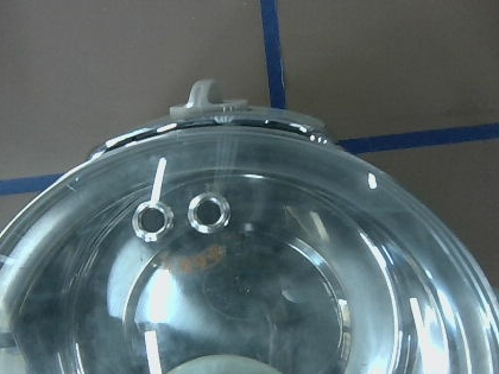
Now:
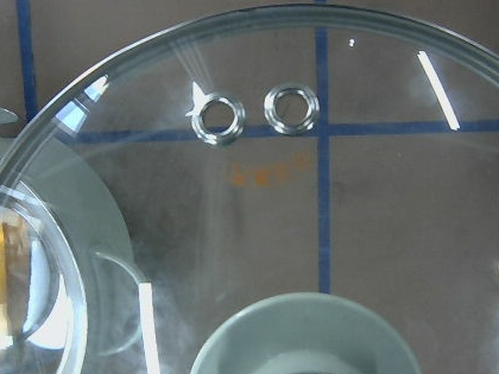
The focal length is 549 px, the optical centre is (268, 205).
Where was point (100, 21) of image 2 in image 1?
[373, 4]
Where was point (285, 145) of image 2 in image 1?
out of view
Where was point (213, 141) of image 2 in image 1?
out of view
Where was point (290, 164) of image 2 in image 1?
out of view
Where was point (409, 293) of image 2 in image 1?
out of view
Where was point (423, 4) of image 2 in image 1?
out of view
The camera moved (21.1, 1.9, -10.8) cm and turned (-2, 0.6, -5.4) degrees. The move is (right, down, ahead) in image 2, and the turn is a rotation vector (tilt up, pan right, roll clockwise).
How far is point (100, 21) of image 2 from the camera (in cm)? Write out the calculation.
Match in image 1: (373, 4)
Lens distortion: small
Corrected for the turn = (373, 4) rotated by (2, -0.6, 5.4) degrees = (388, -7)
Disparity in x = 388 - 100 = 288 px
Pixels from centre = 388 - 268 = 120 px
Depth = (focal length * move right - pixels from centre * move ahead) / disparity = (549 * 21.1 - 120 * (-10.8)) / 288 = (11583.9 - (-1296)) / 288 = 12879.9 / 288 = 44.7 cm
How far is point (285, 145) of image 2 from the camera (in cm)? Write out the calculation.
Match in image 1: out of view, so can't triangulate
Estimated depth ~ 42.2 cm
